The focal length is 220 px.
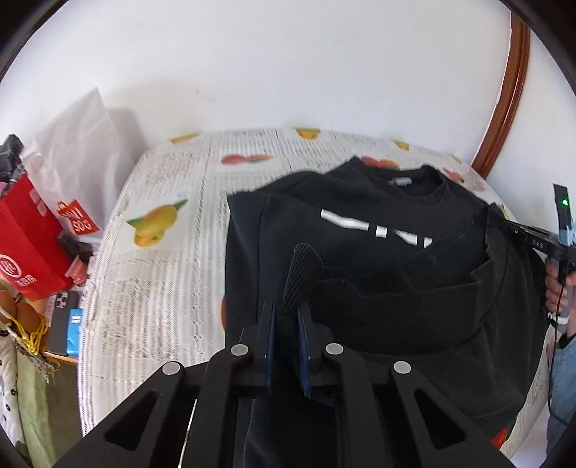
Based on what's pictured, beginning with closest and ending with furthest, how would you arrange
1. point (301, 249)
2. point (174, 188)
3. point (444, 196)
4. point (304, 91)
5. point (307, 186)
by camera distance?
point (301, 249) → point (307, 186) → point (174, 188) → point (444, 196) → point (304, 91)

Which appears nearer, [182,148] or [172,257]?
[172,257]

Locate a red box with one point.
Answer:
(29, 245)

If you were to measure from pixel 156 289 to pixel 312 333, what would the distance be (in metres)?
0.168

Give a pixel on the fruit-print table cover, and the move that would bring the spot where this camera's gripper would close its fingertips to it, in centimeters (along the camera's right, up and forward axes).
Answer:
(162, 252), offset (-13.0, 3.3, 7.8)

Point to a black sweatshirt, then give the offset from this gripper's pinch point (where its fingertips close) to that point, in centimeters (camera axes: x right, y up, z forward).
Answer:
(360, 202), offset (9.1, 9.4, 12.3)

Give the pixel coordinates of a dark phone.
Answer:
(63,320)

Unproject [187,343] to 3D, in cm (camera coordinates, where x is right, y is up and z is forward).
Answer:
(-8.3, -7.8, 16.1)

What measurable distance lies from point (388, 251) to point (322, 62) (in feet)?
1.229

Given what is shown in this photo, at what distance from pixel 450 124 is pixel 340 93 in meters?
0.379

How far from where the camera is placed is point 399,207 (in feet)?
0.857

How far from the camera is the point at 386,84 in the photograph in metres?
0.347

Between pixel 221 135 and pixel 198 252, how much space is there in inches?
10.80

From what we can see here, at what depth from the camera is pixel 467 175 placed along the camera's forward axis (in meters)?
0.445

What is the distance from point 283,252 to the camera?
18.6 cm

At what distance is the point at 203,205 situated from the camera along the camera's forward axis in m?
0.255

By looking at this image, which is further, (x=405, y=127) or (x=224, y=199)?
(x=405, y=127)

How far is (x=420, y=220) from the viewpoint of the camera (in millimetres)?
253

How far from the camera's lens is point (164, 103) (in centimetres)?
30.7

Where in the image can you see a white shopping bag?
[79, 162]

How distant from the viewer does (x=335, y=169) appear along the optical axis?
0.295 m

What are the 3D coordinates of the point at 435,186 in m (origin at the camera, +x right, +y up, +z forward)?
(0.260, 0.112, 0.307)

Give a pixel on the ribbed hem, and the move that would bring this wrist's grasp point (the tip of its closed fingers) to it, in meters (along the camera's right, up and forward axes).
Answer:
[302, 266], offset (0.010, 0.025, -0.001)
